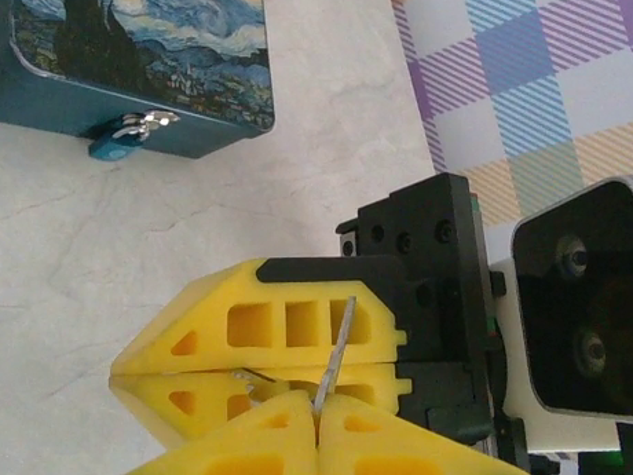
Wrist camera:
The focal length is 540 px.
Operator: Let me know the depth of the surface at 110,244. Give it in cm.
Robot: 34.1 centimetres.
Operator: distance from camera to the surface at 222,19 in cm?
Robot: 34.7 centimetres.
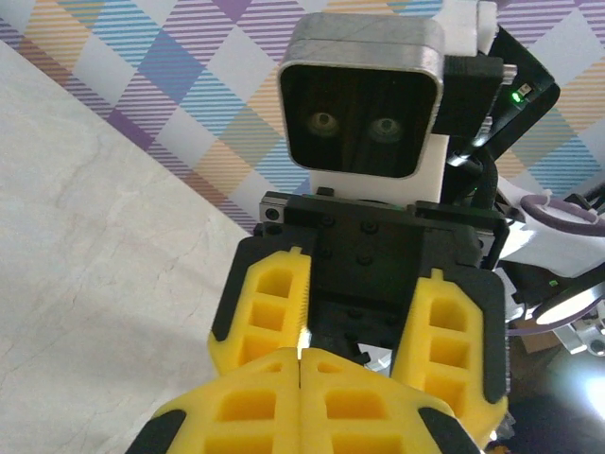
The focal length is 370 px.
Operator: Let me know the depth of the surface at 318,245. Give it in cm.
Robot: 14.4 centimetres.
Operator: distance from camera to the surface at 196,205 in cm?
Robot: 65.5 centimetres.
